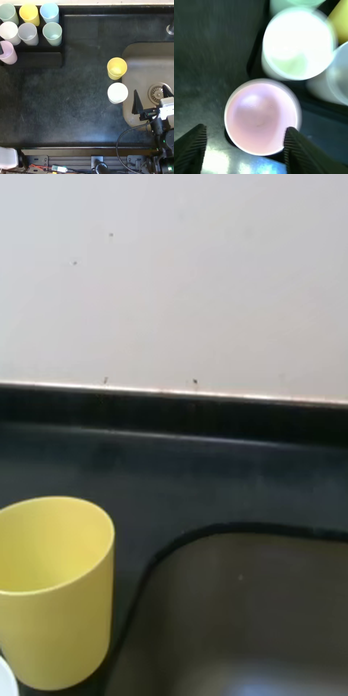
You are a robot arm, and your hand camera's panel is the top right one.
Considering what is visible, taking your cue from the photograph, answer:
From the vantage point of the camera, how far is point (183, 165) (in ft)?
0.200

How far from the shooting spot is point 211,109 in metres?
0.238

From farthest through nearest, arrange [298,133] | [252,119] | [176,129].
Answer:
[176,129]
[252,119]
[298,133]

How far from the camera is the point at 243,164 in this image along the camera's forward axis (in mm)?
235

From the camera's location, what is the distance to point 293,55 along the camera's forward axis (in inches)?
7.75

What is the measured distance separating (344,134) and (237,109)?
19.1 cm

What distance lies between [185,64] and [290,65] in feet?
0.541

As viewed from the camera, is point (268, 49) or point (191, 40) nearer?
point (268, 49)

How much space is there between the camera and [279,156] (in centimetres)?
24.5

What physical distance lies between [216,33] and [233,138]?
180mm

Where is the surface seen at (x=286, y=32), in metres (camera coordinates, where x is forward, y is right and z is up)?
(0.188, 0.029, 0.063)

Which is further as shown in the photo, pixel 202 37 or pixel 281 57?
pixel 202 37

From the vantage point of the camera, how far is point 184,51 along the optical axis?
24.3cm

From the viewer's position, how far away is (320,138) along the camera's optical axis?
26.1cm

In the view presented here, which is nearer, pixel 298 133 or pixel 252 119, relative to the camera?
pixel 298 133

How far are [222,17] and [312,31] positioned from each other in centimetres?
15.4

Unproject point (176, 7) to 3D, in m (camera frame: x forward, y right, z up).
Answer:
(0.251, -0.144, 0.138)

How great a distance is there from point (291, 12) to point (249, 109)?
11.8 cm

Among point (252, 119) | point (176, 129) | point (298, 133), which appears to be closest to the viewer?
point (298, 133)

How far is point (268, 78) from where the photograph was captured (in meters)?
0.258

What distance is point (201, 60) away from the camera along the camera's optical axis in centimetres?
24.6

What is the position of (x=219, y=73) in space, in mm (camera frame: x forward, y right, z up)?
(248, -67, 22)

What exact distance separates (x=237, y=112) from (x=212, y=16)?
18.4 cm
